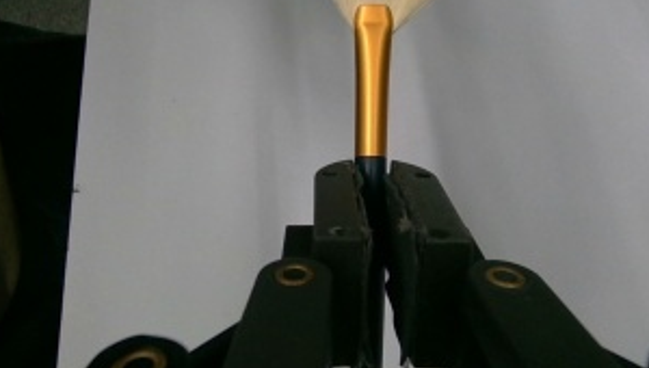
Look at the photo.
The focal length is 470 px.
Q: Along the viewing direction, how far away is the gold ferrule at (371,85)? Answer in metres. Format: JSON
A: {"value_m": 0.088}
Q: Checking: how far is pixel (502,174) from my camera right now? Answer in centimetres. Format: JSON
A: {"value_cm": 19.5}
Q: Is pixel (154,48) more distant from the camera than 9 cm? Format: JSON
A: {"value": true}
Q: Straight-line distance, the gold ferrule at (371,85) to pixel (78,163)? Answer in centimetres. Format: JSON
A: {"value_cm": 17.1}
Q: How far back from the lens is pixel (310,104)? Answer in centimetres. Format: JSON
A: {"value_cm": 21.4}
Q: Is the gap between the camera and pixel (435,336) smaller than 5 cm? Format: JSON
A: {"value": false}
